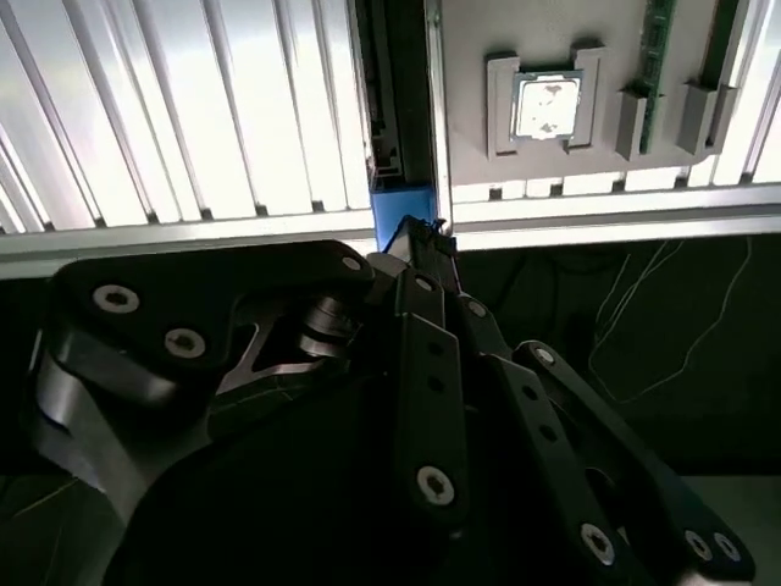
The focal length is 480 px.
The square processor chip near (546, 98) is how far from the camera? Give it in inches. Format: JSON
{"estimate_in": 10.5}
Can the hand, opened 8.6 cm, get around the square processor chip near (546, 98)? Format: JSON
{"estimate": true}
